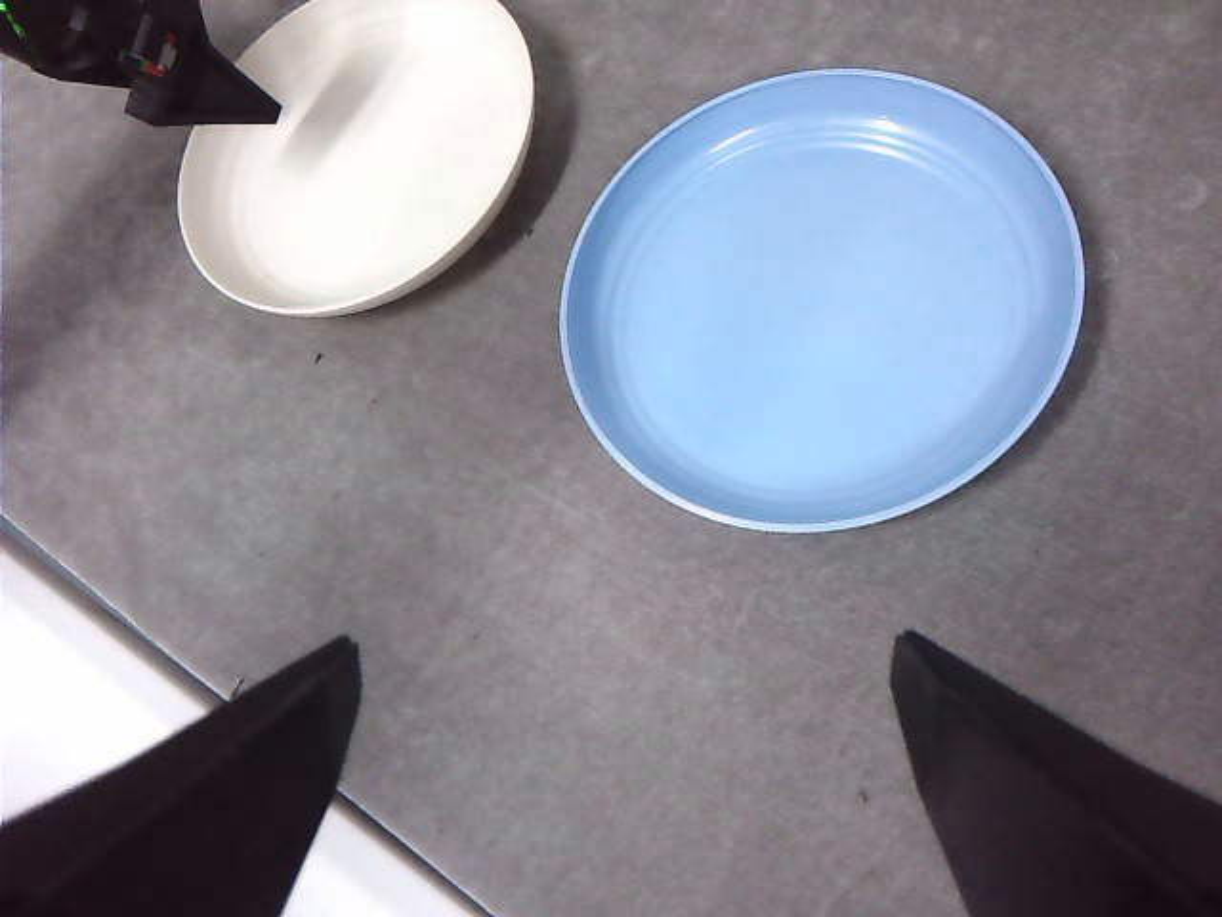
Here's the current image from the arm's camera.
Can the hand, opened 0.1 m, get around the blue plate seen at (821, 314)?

no

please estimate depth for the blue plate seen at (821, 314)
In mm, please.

approximately 354 mm

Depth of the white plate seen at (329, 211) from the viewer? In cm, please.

approximately 44.5 cm

